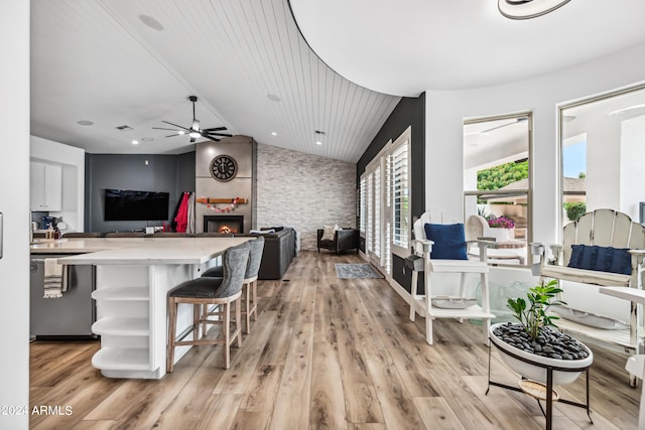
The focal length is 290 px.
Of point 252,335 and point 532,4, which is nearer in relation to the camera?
point 532,4

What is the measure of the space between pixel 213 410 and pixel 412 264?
191 centimetres

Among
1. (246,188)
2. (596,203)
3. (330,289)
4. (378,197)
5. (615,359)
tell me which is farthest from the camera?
(246,188)

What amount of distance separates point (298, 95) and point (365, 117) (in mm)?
1256

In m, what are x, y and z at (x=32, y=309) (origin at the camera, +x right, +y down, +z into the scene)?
(-2.41, 0.79, 2.39)

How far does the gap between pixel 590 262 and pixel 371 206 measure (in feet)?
13.8

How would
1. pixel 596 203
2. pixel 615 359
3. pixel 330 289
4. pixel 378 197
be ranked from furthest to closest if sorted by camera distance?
pixel 378 197 → pixel 330 289 → pixel 596 203 → pixel 615 359

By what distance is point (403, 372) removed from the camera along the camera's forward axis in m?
1.96

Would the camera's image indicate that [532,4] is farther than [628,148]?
No

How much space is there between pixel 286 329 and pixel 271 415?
46.2 inches

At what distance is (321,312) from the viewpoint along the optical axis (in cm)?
317

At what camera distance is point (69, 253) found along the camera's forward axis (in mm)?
2340

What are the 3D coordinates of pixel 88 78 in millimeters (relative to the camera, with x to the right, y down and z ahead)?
(-3473, -2031, 4270)

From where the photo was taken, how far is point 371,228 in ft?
20.9

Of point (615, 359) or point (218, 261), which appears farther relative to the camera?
point (218, 261)

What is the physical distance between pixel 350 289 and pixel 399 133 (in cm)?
238

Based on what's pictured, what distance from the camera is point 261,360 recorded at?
213 centimetres

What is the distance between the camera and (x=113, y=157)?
7957mm

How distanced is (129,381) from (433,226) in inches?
106

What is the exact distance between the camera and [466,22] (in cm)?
196

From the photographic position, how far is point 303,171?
8.74m

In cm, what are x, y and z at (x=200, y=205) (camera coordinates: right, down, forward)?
(-335, -25, 787)

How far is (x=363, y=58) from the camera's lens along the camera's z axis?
2.50 meters
